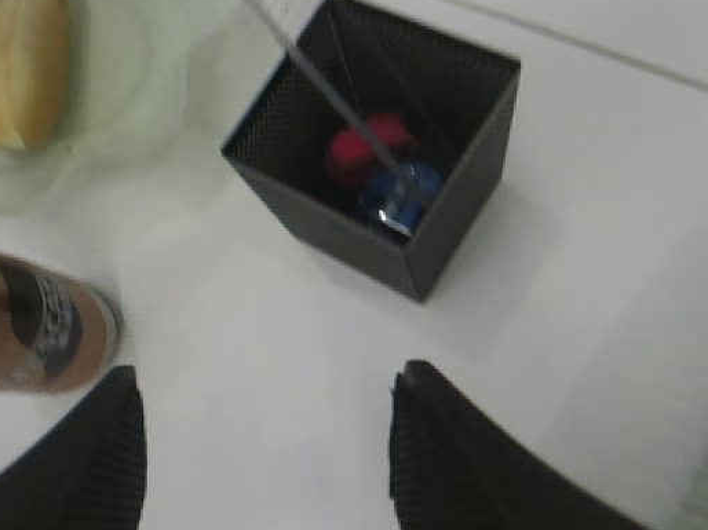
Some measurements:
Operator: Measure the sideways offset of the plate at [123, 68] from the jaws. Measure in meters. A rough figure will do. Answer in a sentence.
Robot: Compared with the fingertips, the plate at [123, 68] sits off to the side by 0.07 m to the left.
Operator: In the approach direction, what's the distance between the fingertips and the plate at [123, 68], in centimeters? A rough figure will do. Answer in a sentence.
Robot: Moving straight along its axis, the tool tip reaches the level of the plate at [123, 68] after 29 cm.
